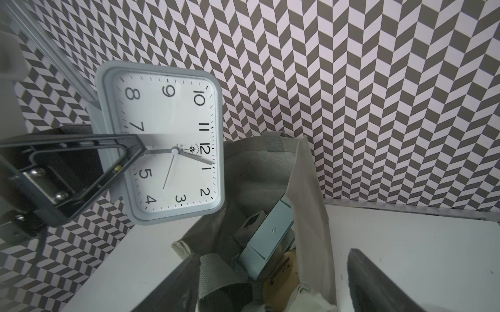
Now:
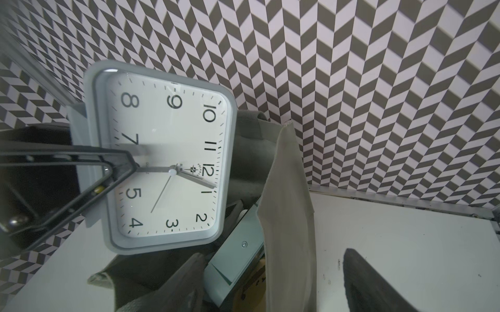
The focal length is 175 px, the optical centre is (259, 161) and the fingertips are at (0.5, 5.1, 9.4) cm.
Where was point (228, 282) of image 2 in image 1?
[263, 258]
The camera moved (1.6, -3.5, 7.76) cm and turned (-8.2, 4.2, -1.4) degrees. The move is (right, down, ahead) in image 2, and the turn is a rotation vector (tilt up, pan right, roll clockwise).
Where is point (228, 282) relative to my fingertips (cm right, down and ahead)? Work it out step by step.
Same point in image 1: (263, 258)
Lens distortion: small
Without the rotation = (263, 258) rotated by (8.2, -4.2, 1.4) degrees = (248, 227)
Disparity in y = 227 - 282 = -55 px
Pixels from centre = 227 - 161 = 66 px
Depth = (focal length * move down - pixels from centre * move ahead) / disparity = (175 * (-3.5) - 66 * 7.76) / (-55) = (-612.5 - 512.16) / (-55) = -1124.66 / (-55) = 20.4 cm
Right of the camera: about -3.7 cm
Down from the camera: about 13.2 cm
From the fingertips = (right, down, depth) - fingertips = (-3.7, 13.2, 20.4) - (0.5, 5.1, 9.4) = (-4.2, 8.1, 11.0) cm
If I closed now, would that point be between the fingertips? no
